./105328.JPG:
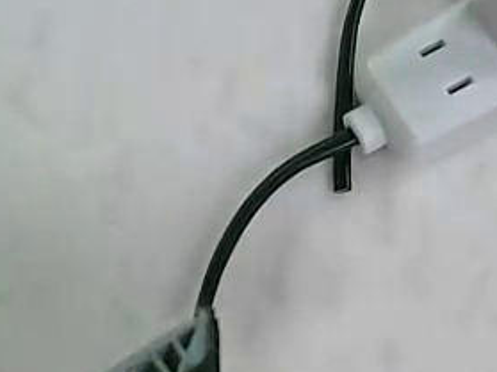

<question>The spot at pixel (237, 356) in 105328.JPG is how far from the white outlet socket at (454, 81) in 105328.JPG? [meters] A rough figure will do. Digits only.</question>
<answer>0.08</answer>
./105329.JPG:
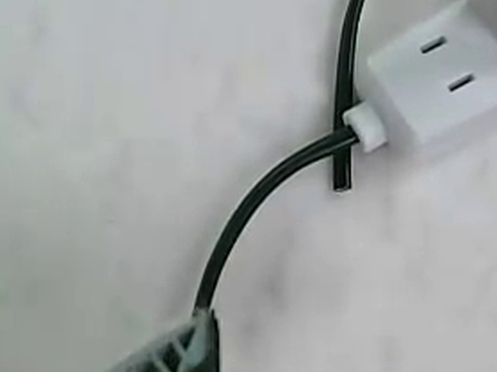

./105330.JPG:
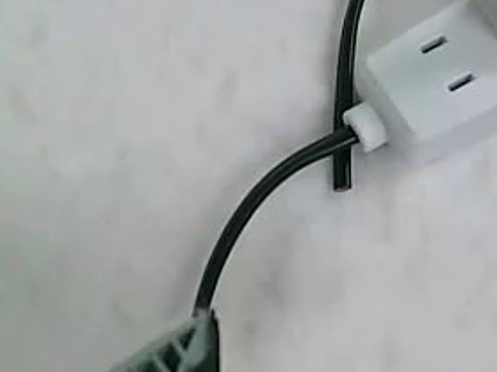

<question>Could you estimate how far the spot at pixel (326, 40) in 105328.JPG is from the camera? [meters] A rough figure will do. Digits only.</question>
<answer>0.22</answer>
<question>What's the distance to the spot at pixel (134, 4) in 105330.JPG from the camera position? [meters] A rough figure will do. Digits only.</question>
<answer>0.22</answer>
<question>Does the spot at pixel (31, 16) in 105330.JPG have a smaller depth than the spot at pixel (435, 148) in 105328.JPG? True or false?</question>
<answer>False</answer>
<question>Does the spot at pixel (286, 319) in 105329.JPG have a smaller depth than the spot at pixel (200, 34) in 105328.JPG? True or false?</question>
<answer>True</answer>
